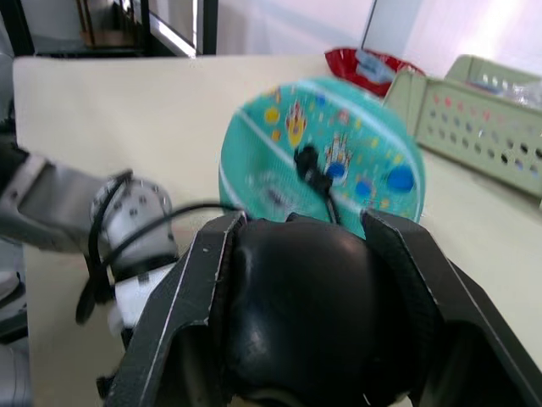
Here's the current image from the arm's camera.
Q1. So which is further, point <371, 33> or point <463, 190>? Reply in plain English.
A1. Point <371, 33> is further away.

Q2. farther from camera: point <244, 168> than point <377, 152>? Yes or no?
A2. Yes.

Q3. How far does point <239, 340> lie from the point of view of this shot in meters? Reply in plain English.
A3. Point <239, 340> sits about 0.063 m away.

Q4. I want to know how far point <417, 264> is from the camera. Measure in meters. Reply in plain English.
A4. Maybe 0.065 m.

Q5. Give an estimate of the distance between point <417, 264> and point <377, 152>. Measure in meters. Reply in plain English.
A5. Looks like 0.187 m.

Q6. Give me the range from the camera to point <389, 236>. Measure in meters. Reply in plain English.
A6. I'd say 0.075 m.

Q7. From point <244, 168>, how far is point <371, 33> in meters? Reply in plain English.
A7. 0.840 m or so.

